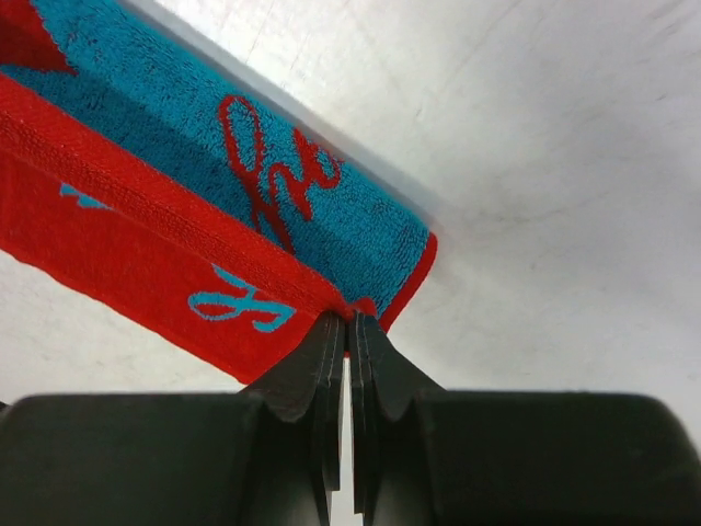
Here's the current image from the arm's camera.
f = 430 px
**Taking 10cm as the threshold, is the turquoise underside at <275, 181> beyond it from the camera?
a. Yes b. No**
a

